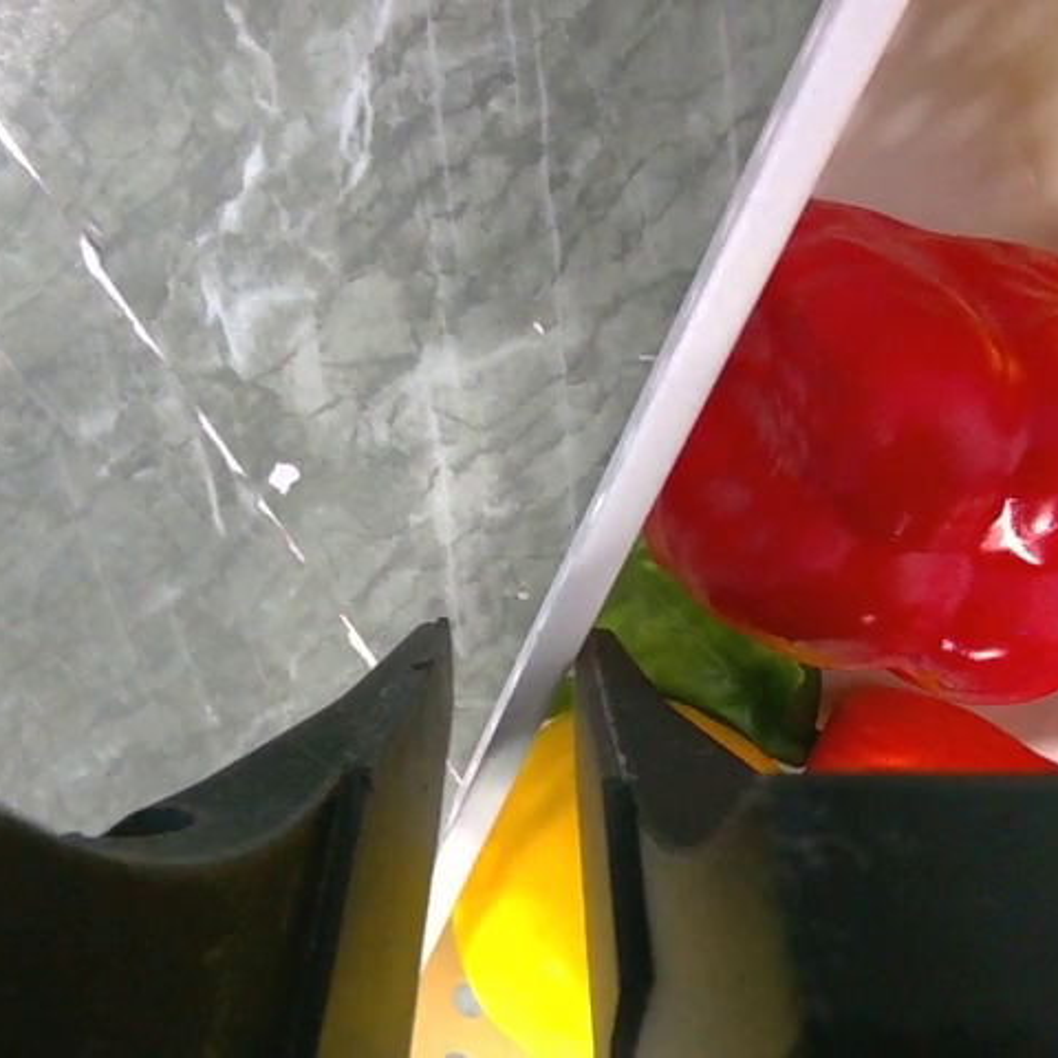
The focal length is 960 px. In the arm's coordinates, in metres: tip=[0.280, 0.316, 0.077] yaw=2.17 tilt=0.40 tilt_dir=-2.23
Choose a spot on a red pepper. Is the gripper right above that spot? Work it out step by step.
Red pepper: at (940, 452)
Going straight down, the gripper lands at: (565, 468)
Offset right in the image ≈ 0.053 m
Offset up in the image ≈ 0.042 m
Image right, in the arm's axes = (cos(yaw), sin(yaw)) = (cos(2.17), sin(2.17)) = (-0.564, 0.826)
Image up, in the arm's axes = (-sin(yaw), cos(yaw)) = (-0.826, -0.564)
Move = offset right × image right + offset up × image up = 0.053 × (-0.564, 0.826) + 0.042 × (-0.826, -0.564) = (-0.065, 0.020) m
New position = tip + move = (0.280, 0.316) + (-0.065, 0.020) = (0.215, 0.336) m
Distance to move = √((-0.065)² + 0.020²) = 0.068 m
Lined up (within 0.02 m)? 0.068 ≥ 0.02, so no
